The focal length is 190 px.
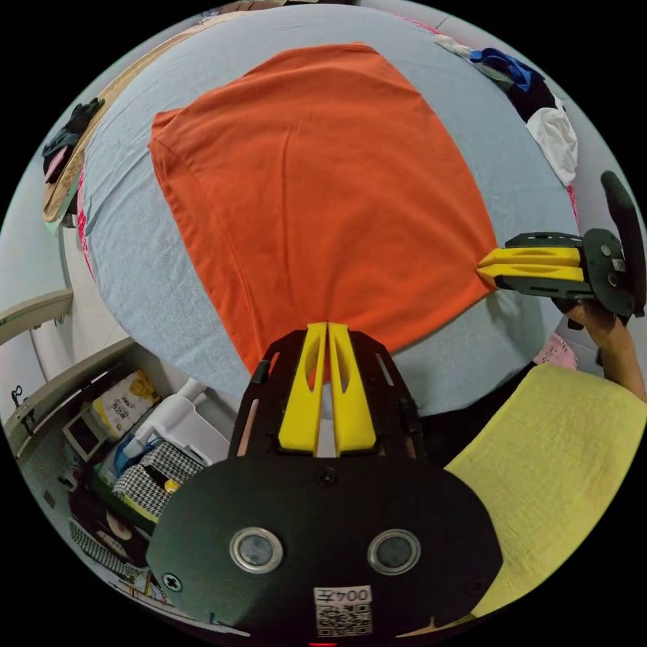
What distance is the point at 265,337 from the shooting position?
0.19 meters

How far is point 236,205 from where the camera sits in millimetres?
158

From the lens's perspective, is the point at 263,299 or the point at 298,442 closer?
the point at 298,442

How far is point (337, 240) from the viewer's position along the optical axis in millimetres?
183

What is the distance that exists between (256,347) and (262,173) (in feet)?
0.63

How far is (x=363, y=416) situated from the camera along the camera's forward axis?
0.07 meters

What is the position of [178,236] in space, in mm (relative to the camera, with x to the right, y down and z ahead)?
(-187, -115, 176)

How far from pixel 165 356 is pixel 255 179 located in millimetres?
260

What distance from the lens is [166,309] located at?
0.20m

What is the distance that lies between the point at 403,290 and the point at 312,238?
114 mm

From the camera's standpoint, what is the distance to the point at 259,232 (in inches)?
6.67

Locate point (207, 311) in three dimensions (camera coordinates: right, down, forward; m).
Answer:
(-0.149, -0.022, 0.204)

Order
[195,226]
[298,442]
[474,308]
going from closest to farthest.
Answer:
1. [298,442]
2. [195,226]
3. [474,308]

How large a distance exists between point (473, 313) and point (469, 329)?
26 mm

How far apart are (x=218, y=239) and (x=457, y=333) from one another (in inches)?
13.01

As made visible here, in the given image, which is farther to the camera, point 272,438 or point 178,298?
point 178,298

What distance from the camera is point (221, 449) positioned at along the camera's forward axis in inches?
38.05

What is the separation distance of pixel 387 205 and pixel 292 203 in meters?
0.10

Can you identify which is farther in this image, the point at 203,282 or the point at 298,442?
the point at 203,282

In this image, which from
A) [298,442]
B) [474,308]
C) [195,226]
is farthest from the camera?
[474,308]

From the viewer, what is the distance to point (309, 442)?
0.198 feet

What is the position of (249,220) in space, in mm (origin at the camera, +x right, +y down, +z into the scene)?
(-81, -111, 164)

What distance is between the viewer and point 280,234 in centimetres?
17.4
